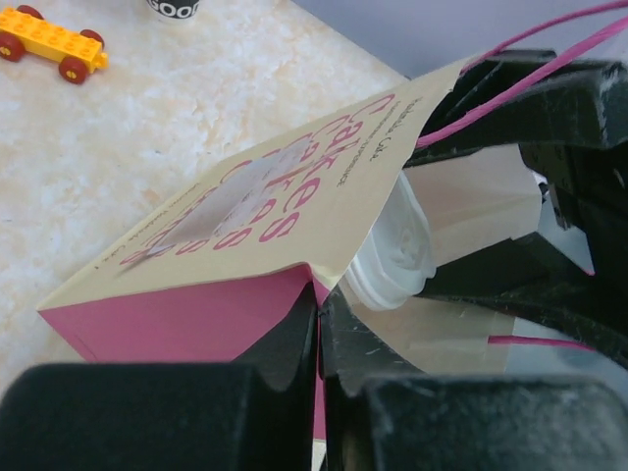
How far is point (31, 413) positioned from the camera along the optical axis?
0.103 ft

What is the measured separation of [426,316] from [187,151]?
35.3 centimetres

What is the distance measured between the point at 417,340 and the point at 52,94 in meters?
0.454

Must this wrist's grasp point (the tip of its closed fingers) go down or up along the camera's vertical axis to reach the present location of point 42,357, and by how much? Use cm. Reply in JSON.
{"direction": "down", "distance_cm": 8.2}

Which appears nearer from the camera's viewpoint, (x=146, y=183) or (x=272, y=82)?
(x=146, y=183)

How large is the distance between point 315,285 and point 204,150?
16.12 inches

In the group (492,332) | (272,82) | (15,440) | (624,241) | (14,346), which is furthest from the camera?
(272,82)

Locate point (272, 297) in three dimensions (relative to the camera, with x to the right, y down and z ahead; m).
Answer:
(-0.014, 0.022, 0.147)

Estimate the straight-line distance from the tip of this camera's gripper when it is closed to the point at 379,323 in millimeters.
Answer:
118

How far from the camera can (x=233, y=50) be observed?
1.905 feet

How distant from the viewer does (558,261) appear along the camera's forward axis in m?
0.203

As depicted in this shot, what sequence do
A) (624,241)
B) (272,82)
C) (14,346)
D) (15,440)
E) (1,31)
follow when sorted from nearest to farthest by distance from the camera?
1. (15,440)
2. (624,241)
3. (14,346)
4. (1,31)
5. (272,82)

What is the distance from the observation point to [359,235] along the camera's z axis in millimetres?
126

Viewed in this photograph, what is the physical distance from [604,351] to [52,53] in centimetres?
54.7

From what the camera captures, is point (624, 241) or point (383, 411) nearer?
point (383, 411)

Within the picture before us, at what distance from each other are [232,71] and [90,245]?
0.980 feet

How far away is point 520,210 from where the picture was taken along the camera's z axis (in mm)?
248

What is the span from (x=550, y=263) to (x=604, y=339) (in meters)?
0.049

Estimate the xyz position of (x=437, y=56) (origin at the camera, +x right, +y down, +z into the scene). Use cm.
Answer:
(21.2, -30.8, 72.3)

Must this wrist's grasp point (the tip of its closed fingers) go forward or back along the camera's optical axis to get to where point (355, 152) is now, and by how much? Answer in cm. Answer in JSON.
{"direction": "forward", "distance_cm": 2.4}

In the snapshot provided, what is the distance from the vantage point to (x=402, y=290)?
0.702 ft

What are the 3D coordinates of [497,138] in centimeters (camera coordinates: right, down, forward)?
(6.7, -3.5, 15.3)

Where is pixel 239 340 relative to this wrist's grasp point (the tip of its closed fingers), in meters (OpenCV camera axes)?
(-0.032, 0.024, 0.025)

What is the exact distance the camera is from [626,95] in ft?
0.377

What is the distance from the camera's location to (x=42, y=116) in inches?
17.34

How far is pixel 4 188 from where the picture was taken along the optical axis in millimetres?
395
